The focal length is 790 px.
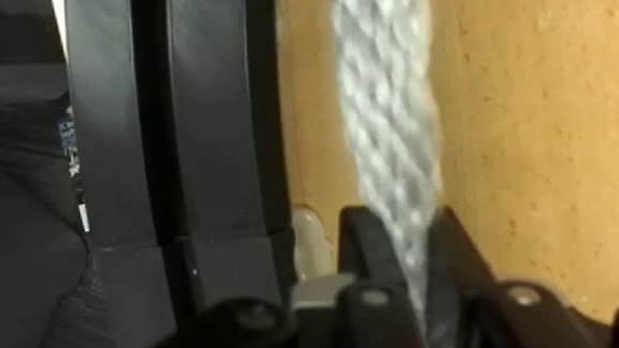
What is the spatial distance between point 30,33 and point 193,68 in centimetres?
120.3

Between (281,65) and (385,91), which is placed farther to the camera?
(281,65)

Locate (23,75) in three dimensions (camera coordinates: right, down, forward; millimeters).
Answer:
(-422, -144, 1157)

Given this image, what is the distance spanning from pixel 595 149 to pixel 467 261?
128mm

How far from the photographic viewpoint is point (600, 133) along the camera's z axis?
25.4 centimetres

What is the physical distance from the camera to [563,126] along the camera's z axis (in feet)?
0.847

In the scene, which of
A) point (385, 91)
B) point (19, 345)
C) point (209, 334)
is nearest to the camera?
point (209, 334)

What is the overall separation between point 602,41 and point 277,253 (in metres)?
0.121

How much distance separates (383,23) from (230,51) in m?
0.076

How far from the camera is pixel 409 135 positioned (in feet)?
0.505

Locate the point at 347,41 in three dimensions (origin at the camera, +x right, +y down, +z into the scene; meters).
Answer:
(0.007, -0.026, 0.160)

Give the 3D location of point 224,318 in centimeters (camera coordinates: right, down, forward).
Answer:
(-1.3, 2.2, 11.6)

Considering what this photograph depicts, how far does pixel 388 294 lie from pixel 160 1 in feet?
0.443

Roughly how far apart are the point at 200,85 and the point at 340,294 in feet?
0.372

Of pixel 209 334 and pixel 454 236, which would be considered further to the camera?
pixel 454 236

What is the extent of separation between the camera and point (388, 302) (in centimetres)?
12.5

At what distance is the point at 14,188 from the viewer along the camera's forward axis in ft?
4.189

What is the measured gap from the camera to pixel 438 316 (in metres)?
0.151

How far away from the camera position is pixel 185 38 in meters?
0.225

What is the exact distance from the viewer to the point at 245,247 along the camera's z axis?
0.224 meters

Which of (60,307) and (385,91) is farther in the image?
(60,307)

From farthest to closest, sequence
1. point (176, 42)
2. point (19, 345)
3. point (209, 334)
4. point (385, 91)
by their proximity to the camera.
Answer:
point (19, 345) → point (176, 42) → point (385, 91) → point (209, 334)

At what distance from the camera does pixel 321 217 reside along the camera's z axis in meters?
0.236
